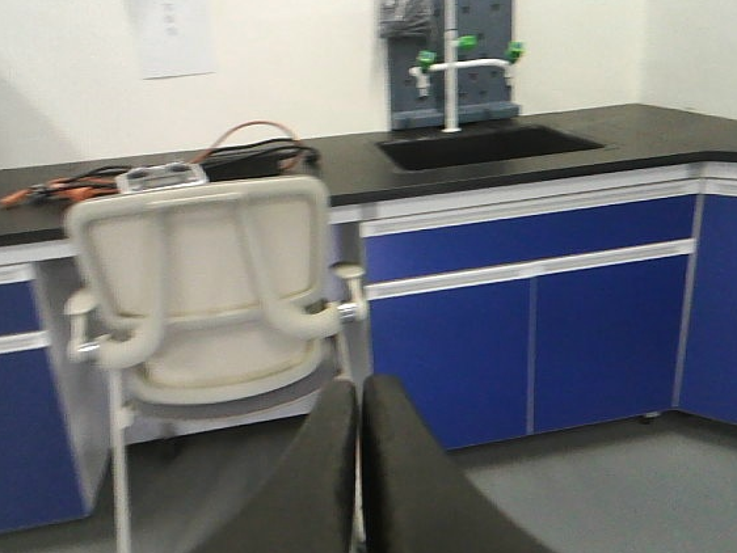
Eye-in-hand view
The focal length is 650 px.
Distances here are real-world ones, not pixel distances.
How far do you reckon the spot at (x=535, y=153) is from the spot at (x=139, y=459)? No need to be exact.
1.4 m

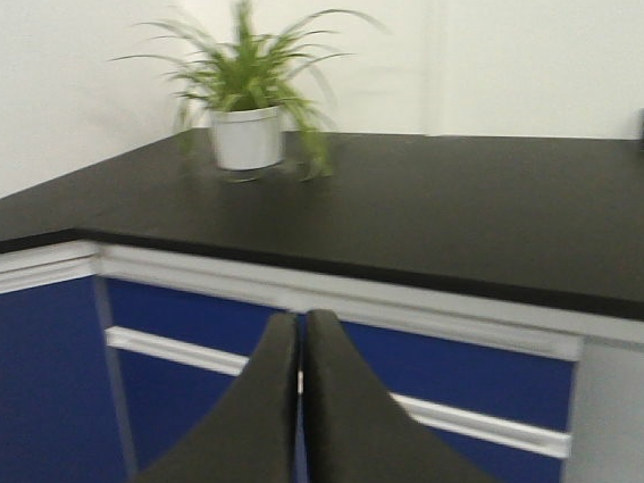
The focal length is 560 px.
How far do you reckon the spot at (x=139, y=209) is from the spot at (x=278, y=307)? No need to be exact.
0.3 m

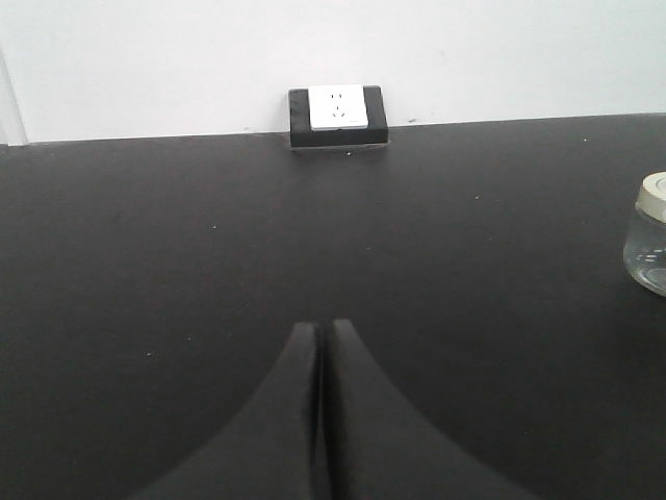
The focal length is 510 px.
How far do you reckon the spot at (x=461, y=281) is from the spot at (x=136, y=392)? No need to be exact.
0.3 m

